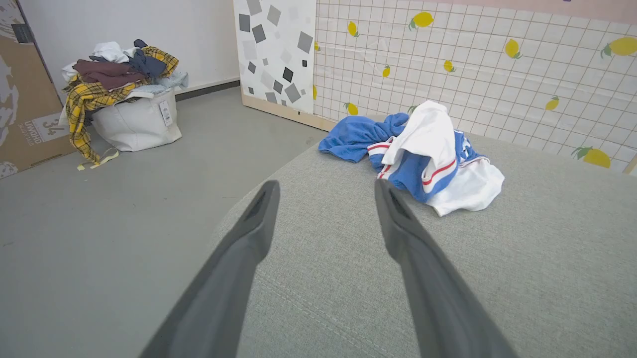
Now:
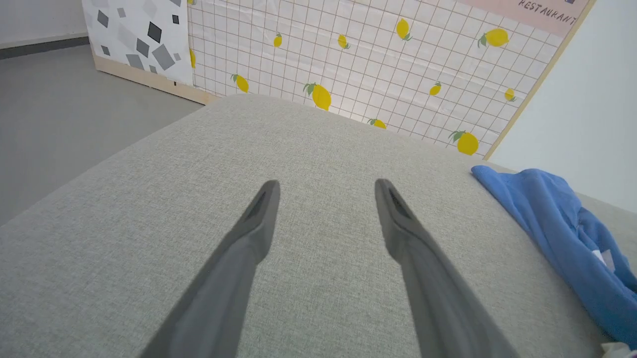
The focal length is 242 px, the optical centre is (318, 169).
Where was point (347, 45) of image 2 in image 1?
[453, 69]
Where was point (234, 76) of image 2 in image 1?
[346, 104]
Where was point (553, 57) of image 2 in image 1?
out of view
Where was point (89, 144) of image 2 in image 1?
[244, 157]
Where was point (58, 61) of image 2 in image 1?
[217, 100]
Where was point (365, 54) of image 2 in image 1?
[471, 75]
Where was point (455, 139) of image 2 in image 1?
[579, 156]
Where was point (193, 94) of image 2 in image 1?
[312, 121]
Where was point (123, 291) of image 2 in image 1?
[337, 214]
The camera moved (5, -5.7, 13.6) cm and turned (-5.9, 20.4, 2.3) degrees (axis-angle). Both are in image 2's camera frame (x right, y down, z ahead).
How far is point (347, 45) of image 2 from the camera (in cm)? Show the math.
Match in image 1: (453, 69)
Lens distortion: small
With the camera's turn undone = (453, 69) rotated by (5.9, -20.4, -2.3) degrees = (355, 49)
Disparity in x = 355 - 347 = 8 px, too small to triangulate
Depth ≈ 82.8 cm
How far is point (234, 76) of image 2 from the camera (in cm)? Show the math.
Match in image 1: (346, 104)
Lens distortion: small
With the camera's turn undone = (346, 104) rotated by (5.9, -20.4, -2.3) degrees = (255, 75)
Disparity in x = 255 - 234 = 21 px
Pixels from centre = 255 - 318 = -63 px
Depth = (focal length · move right - pixels from centre · move ahead) / disparity = (242 · 5 - (-63) · 13.6) / 21 = (1210 - (-856.8)) / 21 = 2066.8 / 21 = 98.4 cm
